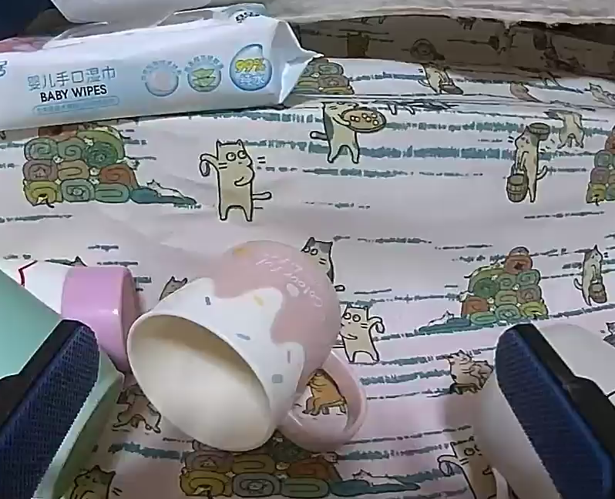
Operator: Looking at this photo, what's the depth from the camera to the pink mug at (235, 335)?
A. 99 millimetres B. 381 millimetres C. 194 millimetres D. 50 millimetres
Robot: C
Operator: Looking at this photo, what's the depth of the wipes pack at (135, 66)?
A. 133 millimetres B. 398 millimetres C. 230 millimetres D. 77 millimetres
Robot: C
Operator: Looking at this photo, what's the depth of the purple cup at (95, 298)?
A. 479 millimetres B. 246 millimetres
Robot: B
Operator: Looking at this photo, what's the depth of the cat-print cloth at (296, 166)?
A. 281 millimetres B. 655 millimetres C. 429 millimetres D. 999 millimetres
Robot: A
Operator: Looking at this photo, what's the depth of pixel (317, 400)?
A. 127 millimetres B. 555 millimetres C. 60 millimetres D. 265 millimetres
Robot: D
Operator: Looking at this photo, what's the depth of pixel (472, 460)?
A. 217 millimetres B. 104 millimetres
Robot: A
